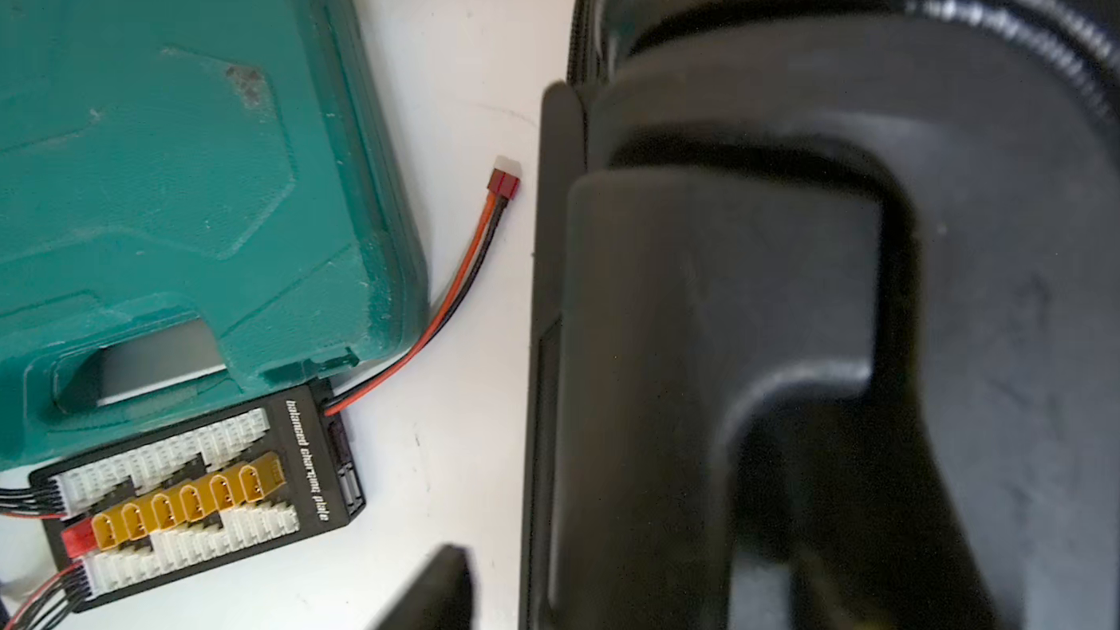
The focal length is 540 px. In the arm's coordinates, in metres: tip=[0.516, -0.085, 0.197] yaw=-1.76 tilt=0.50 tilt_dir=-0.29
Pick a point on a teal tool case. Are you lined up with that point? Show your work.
Teal tool case: pixel (132, 166)
Spot straight below the gripper: (614, 381)
Offset right in the image ≈ -0.194 m
Offset up in the image ≈ 0.092 m
Image right, in the arm's axes = (cos(yaw), sin(yaw)) = (cos(-1.76), sin(-1.76)) = (-0.188, -0.982)
Image up, in the arm's axes = (-sin(yaw), cos(yaw)) = (0.982, -0.188)
Move = offset right * image right + offset up * image up = -0.194 * (-0.188, -0.982) + 0.092 * (0.982, -0.188) = (0.127, 0.173) m
New position = tip + move = (0.516, -0.085) + (0.127, 0.173) = (0.643, 0.088) m
Length of the move = sqrt(0.127^2 + 0.173^2) = 0.215 m
Lined up (within 0.02 m)? 0.215 >= 0.02, so no
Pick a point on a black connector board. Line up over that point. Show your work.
Black connector board: pixel (276, 432)
Spot straight below the gripper: (614, 381)
Offset right in the image ≈ -0.165 m
Offset up in the image ≈ -0.020 m
Image right, in the arm's axes = (cos(yaw), sin(yaw)) = (cos(-1.76), sin(-1.76)) = (-0.188, -0.982)
Image up, in the arm's axes = (-sin(yaw), cos(yaw)) = (0.982, -0.188)
Move = offset right * image right + offset up * image up = -0.165 * (-0.188, -0.982) + (-0.020) * (0.982, -0.188) = (0.011, 0.166) m
New position = tip + move = (0.516, -0.085) + (0.011, 0.166) = (0.527, 0.081) m
Length of the move = sqrt(0.011^2 + 0.166^2) = 0.166 m
Lined up before moving (within 0.02 m)? 0.166 >= 0.02, so no
